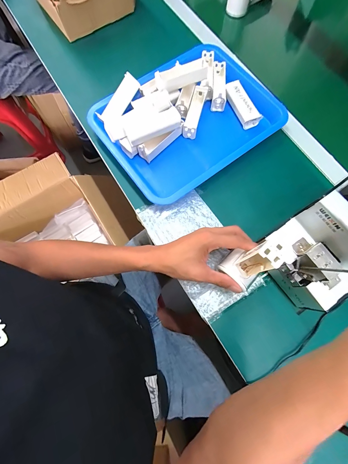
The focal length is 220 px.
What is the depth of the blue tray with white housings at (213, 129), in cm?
42.7
